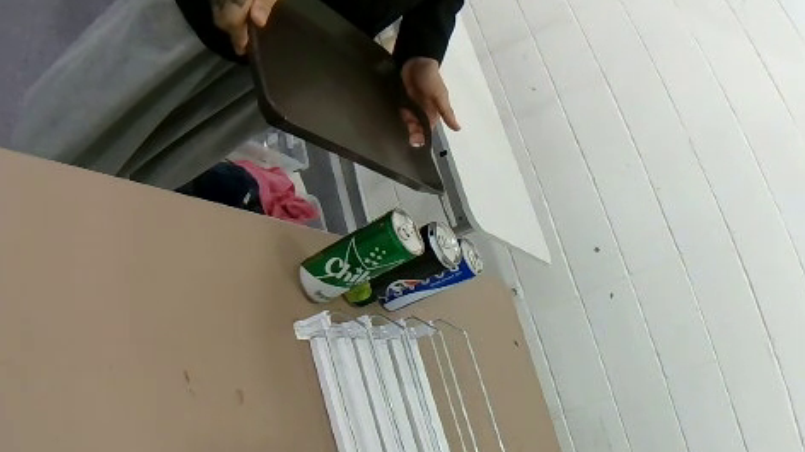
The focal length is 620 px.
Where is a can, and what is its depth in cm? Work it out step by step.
Location: (391, 241)
Edge pixels: (349, 236), (370, 279)
Size in pixels = sqrt((370 - 349)**2 + (279 - 236)**2) = 48 px
Physical size ~ 4.7 cm
Depth = focal length * physical size / size in pixels = 620 * 4.7 / 48 = 60.7 cm
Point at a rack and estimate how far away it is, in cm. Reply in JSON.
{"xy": [403, 382], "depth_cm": 73.2}
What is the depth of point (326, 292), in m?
0.626
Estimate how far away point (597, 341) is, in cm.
213.0
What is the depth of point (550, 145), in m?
2.246
